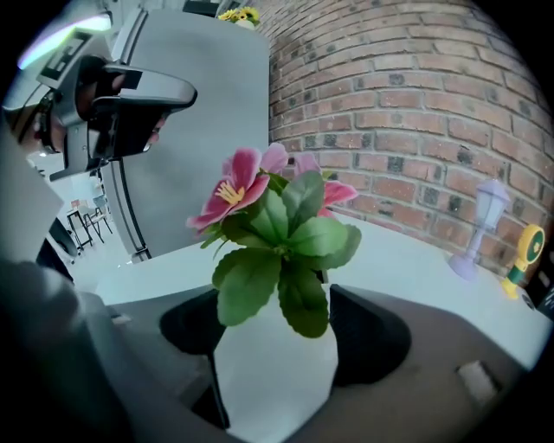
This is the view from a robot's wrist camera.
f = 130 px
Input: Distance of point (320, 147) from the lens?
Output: Estimated at 0.393 metres.
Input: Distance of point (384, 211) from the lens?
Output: Estimated at 0.301 metres.
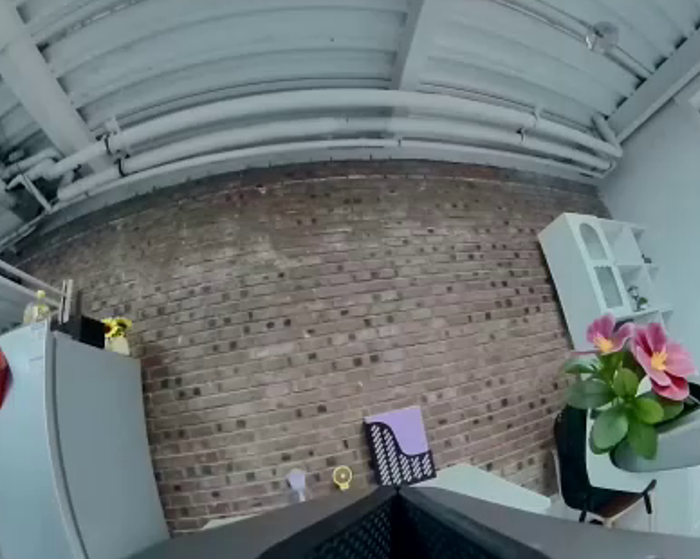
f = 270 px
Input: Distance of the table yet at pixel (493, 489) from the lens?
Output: Estimated at 0.662 metres.
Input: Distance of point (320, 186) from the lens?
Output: Estimated at 1.641 metres.
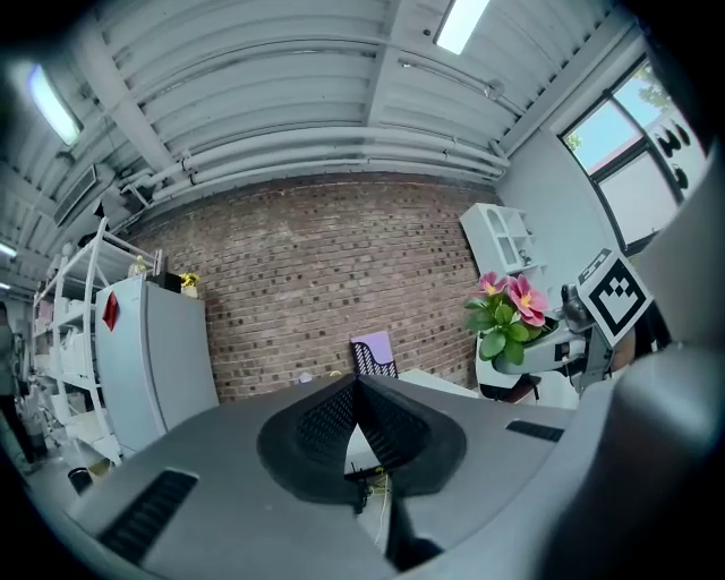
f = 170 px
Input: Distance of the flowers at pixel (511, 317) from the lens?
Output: Estimated at 0.135 metres.
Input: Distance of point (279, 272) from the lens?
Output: Estimated at 1.158 metres.
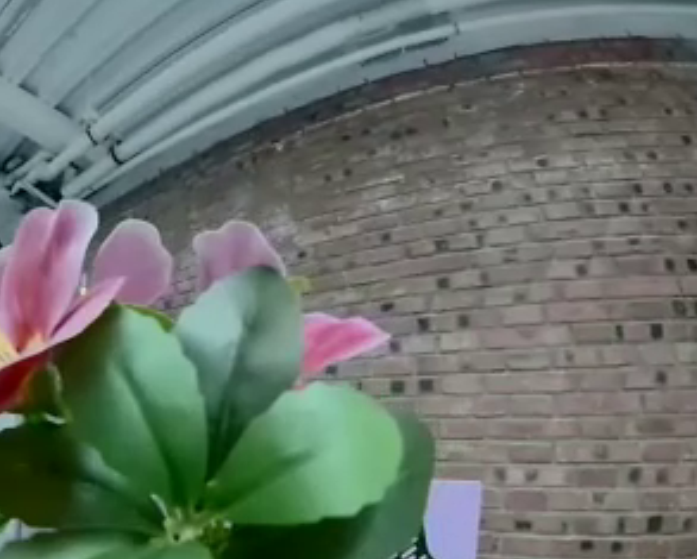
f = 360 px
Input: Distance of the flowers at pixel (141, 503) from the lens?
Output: Estimated at 0.064 metres.
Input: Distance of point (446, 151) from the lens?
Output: Estimated at 1.365 metres.
